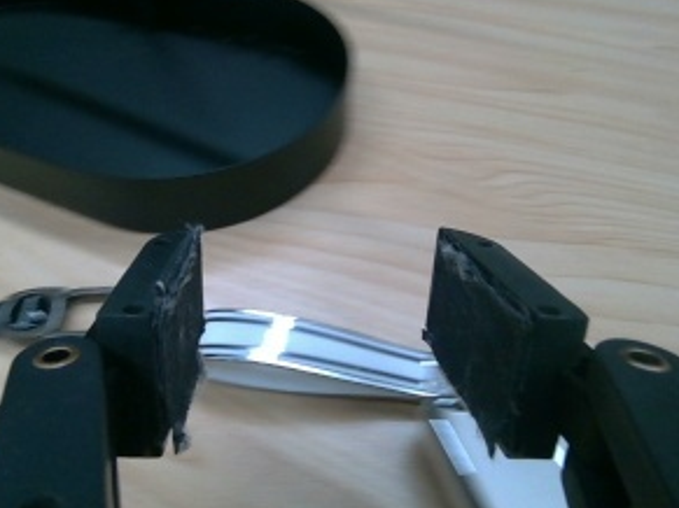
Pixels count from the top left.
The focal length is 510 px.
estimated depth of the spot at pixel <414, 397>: 14.8 centimetres
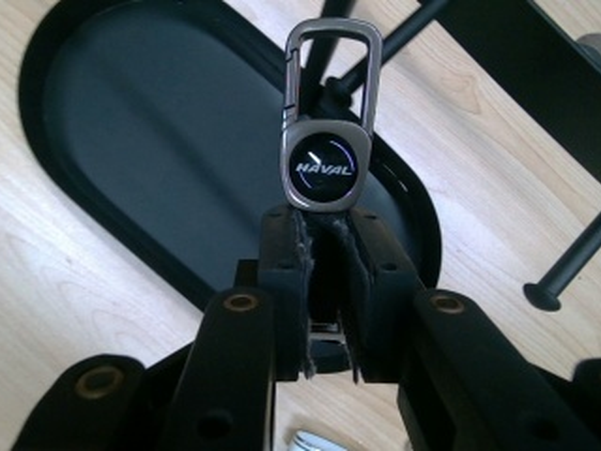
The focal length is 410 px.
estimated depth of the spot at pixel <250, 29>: 27.8 centimetres
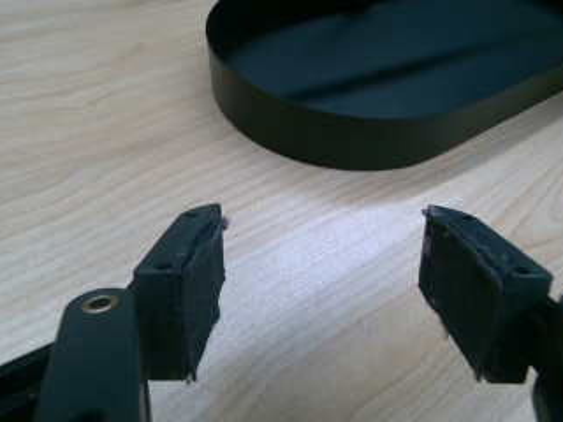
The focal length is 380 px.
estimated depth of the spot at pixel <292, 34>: 25.0 centimetres
